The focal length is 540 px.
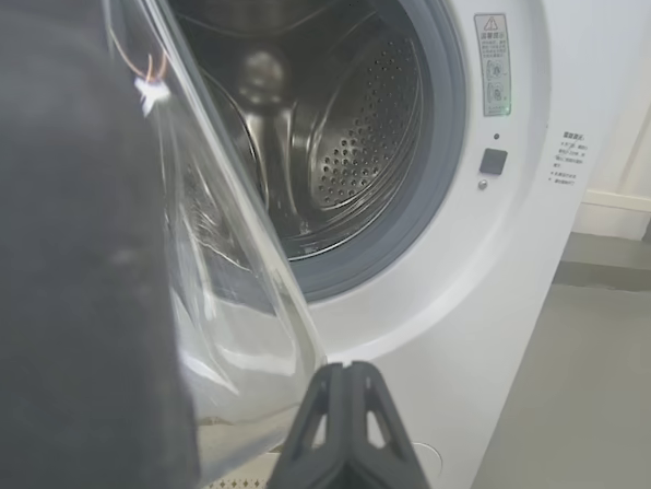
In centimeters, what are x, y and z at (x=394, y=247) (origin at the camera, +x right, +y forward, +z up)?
(6.5, 50.8, -0.3)

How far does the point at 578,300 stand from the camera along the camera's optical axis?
51.19 inches

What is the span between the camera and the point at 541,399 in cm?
92.0

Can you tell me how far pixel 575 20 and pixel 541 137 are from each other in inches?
3.66

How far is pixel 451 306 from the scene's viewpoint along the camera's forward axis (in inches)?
20.68

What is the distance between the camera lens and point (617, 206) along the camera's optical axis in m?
1.455

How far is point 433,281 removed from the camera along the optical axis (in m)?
0.529

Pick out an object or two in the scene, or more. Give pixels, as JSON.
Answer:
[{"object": "glass", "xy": [217, 262]}]

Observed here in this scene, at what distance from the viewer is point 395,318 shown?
1.779 ft

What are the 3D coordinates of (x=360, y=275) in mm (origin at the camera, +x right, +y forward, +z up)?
(34, 518, -29)

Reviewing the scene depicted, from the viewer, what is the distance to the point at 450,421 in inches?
23.39

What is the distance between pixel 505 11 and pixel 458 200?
0.522ft

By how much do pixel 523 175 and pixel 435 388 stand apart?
241mm

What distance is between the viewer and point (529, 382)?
955 mm
